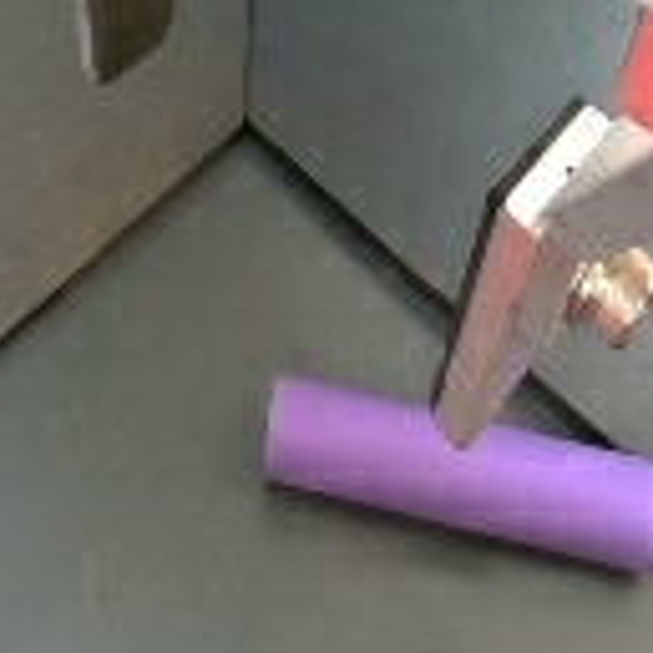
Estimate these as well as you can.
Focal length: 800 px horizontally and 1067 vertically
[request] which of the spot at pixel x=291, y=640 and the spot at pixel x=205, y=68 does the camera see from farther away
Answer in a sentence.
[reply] Ranking the spot at pixel x=291, y=640 and the spot at pixel x=205, y=68 by depth, the farther comes out as the spot at pixel x=205, y=68.
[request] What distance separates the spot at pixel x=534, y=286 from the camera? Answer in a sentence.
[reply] The spot at pixel x=534, y=286 appears at a camera distance of 120 millimetres.
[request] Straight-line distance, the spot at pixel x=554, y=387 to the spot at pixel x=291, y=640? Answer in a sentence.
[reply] A string stretched from the spot at pixel x=554, y=387 to the spot at pixel x=291, y=640 would measure 138 millimetres.
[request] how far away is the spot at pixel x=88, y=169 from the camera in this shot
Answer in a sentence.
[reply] The spot at pixel x=88, y=169 appears at a camera distance of 355 millimetres.
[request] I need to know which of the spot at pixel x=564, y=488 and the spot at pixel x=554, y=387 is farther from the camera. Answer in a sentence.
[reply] Between the spot at pixel x=564, y=488 and the spot at pixel x=554, y=387, the greater distance from the camera belongs to the spot at pixel x=554, y=387.
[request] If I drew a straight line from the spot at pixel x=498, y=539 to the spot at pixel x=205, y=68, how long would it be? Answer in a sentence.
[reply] The spot at pixel x=498, y=539 and the spot at pixel x=205, y=68 are 217 millimetres apart.
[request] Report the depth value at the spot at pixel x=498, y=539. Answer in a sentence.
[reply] The distance between the lens and the spot at pixel x=498, y=539 is 322 millimetres.
